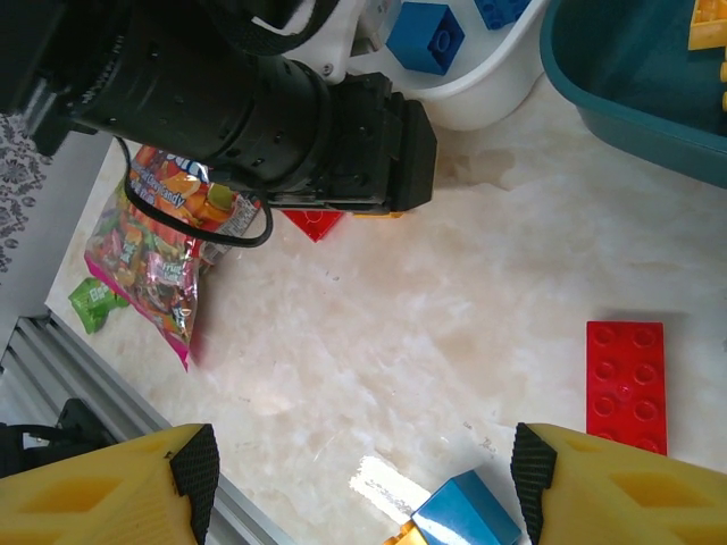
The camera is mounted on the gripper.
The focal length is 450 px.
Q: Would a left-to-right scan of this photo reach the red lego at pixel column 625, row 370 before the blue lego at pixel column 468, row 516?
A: no
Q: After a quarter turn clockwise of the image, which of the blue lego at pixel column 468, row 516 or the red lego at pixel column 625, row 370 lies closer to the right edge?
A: the red lego
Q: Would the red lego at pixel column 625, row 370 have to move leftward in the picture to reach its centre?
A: yes
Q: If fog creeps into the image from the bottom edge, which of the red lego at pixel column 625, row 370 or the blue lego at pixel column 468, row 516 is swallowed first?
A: the blue lego
